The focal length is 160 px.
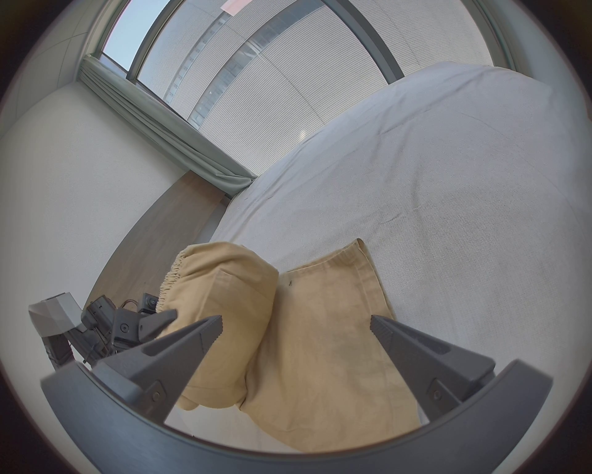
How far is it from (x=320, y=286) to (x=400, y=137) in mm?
390

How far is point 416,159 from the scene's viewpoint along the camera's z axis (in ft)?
0.780

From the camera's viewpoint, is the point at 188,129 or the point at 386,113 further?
the point at 188,129

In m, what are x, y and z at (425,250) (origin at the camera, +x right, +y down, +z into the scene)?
(0.156, 0.015, 0.157)

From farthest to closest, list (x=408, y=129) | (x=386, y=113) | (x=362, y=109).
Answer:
(x=362, y=109) > (x=386, y=113) > (x=408, y=129)

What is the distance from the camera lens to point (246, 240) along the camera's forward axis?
563 millimetres

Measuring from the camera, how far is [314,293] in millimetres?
235

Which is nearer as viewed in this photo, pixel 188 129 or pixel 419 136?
pixel 419 136

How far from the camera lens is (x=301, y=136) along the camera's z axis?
1.117 meters

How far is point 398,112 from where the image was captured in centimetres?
37.8

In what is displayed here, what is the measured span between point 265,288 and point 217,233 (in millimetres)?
891

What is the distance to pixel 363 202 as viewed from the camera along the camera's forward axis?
0.275 metres

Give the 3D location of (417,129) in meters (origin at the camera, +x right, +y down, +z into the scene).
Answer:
(0.293, -0.258, 0.278)

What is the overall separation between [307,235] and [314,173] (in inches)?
10.68

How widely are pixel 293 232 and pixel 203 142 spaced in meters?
1.175

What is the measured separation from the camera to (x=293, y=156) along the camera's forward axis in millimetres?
859

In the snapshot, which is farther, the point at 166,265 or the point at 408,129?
the point at 166,265

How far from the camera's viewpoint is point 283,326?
8.99 inches

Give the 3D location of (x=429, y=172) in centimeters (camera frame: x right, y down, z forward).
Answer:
(22.3, -10.7, 20.3)

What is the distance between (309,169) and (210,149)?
3.163 ft

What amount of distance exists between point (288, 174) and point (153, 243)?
910 millimetres

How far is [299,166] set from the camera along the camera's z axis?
66.5 cm

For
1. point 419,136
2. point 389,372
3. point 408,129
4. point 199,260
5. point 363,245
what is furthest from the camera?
point 408,129
